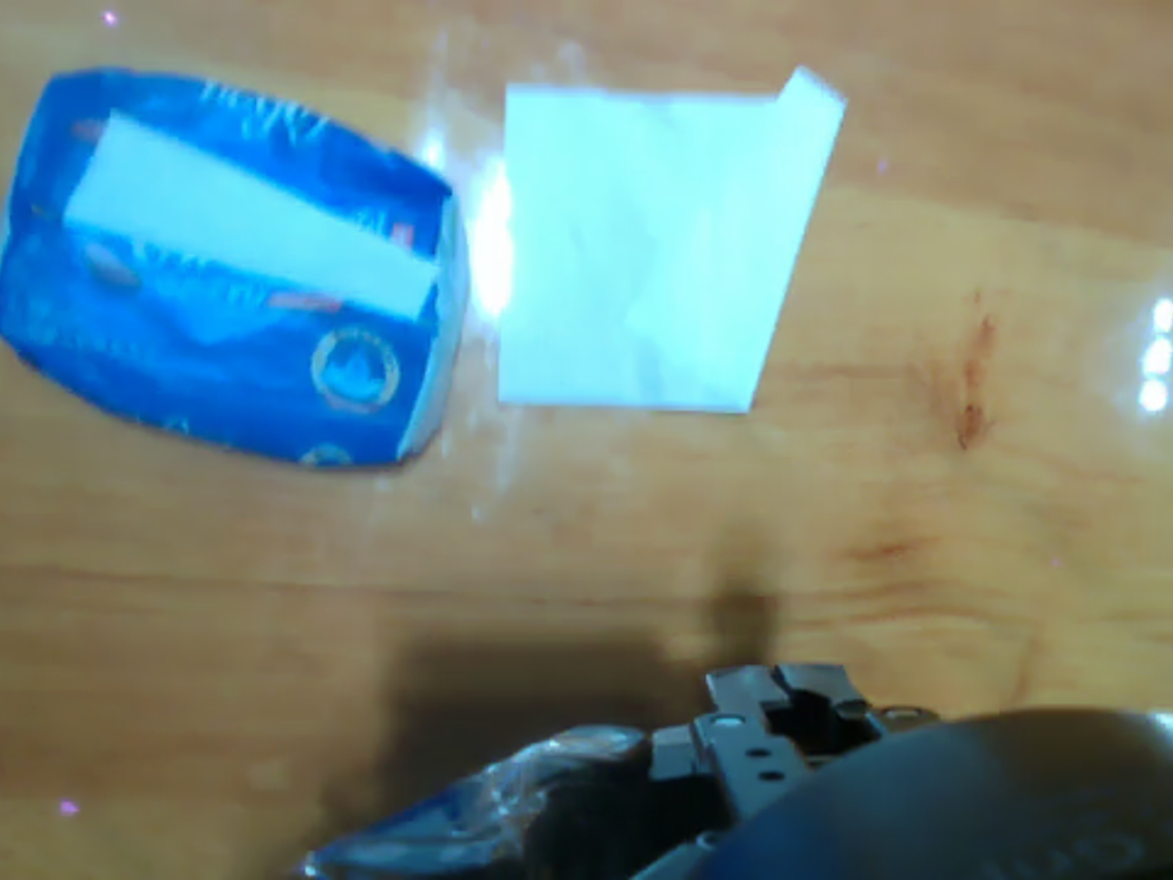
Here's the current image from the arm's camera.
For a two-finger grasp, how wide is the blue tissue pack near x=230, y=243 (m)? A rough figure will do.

roughly 0.15m

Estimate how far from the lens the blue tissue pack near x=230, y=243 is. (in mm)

That's 367mm.

